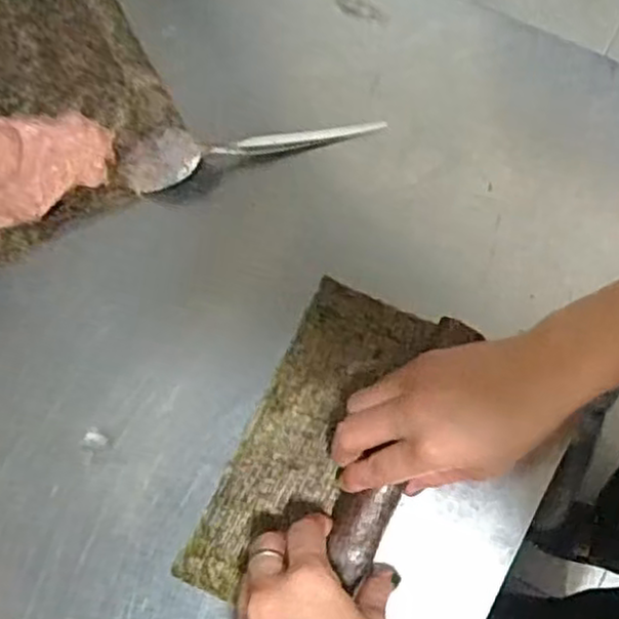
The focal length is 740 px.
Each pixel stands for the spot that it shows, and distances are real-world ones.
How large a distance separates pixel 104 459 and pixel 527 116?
34.8 cm

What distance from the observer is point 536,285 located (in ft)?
1.486

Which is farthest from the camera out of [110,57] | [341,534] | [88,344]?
[110,57]

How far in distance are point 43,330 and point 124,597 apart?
17.6 centimetres

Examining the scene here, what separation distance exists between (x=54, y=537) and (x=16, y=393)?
0.308 ft

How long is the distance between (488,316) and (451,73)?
0.172 m

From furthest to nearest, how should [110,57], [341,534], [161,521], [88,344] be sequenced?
[110,57] → [88,344] → [161,521] → [341,534]

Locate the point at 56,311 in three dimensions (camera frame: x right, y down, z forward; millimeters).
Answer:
(-154, 6, 517)

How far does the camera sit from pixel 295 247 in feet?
1.635

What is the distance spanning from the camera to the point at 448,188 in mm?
493

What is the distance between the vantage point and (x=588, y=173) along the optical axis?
18.83 inches

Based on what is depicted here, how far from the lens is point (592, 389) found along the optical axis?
1.127 feet

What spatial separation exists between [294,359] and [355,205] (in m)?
0.109

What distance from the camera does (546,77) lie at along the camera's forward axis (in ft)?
1.650

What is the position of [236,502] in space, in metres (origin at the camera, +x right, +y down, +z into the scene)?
(-0.043, 0.117, 0.449)

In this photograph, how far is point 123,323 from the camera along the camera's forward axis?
0.507 m

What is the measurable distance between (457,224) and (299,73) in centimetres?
14.8

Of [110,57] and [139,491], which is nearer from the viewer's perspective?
[139,491]

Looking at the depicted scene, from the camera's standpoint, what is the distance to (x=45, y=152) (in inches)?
20.67

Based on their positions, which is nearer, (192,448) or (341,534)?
(341,534)

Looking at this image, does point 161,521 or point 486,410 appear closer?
point 486,410

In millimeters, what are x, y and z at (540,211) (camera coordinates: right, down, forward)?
(150, -63, 476)

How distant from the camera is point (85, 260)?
523 mm
